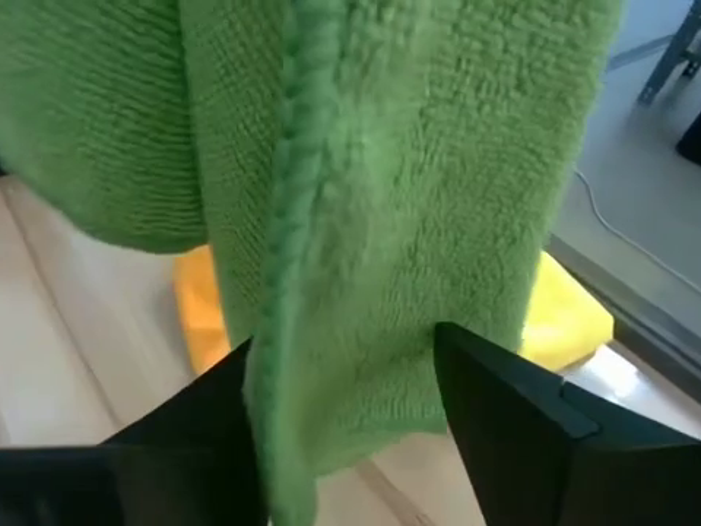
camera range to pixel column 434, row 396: 4.8 inches
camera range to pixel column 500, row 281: 4.3 inches
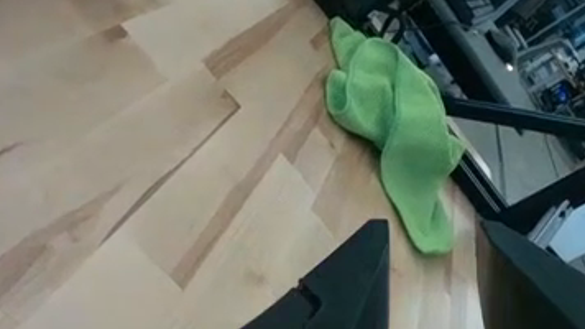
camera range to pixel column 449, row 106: 25.1 inches
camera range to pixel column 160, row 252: 11.0 inches
